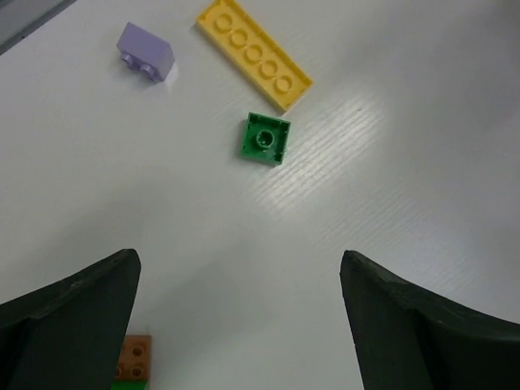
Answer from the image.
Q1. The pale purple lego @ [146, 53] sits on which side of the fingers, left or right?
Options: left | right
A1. left

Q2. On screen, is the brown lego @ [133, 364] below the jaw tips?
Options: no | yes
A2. yes

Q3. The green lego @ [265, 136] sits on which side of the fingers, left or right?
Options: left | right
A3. right

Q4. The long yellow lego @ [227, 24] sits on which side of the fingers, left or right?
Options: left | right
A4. left

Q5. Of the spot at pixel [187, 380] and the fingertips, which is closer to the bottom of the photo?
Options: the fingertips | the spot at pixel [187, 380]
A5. the spot at pixel [187, 380]

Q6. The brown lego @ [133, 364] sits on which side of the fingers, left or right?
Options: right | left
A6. left

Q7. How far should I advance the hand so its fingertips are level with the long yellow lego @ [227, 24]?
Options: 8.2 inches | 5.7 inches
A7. 8.2 inches

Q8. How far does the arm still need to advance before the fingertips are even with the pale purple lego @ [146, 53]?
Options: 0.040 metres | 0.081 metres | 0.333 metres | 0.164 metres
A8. 0.164 metres

